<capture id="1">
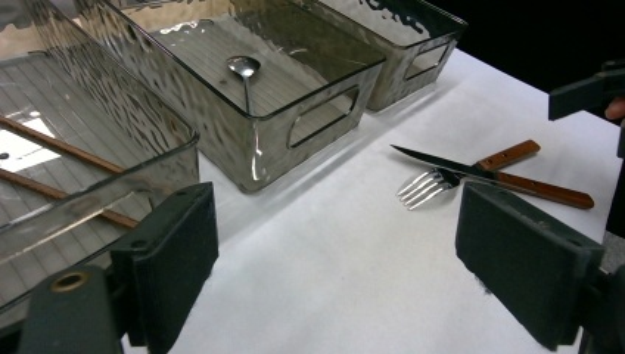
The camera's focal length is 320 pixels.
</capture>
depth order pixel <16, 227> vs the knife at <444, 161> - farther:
knife at <444, 161>
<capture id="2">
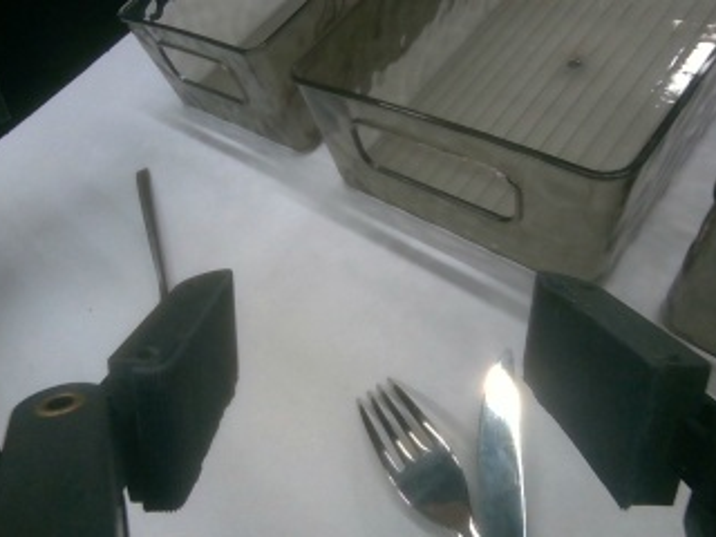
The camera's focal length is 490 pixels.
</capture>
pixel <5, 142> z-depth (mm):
428
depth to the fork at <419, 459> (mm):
182
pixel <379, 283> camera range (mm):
243
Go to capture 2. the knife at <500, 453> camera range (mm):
179
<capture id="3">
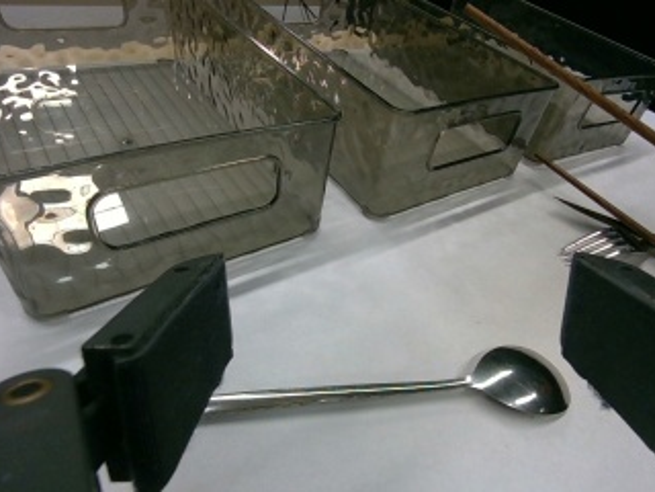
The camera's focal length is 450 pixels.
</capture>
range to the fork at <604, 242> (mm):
294
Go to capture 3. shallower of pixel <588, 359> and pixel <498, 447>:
pixel <588, 359>
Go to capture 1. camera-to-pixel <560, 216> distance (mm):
299
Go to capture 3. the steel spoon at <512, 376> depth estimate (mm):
206
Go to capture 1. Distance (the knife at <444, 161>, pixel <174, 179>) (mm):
240
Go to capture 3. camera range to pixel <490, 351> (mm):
214
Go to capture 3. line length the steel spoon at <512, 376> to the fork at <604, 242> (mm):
150
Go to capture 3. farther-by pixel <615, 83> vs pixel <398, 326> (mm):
110
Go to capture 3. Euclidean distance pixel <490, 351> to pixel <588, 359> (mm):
133
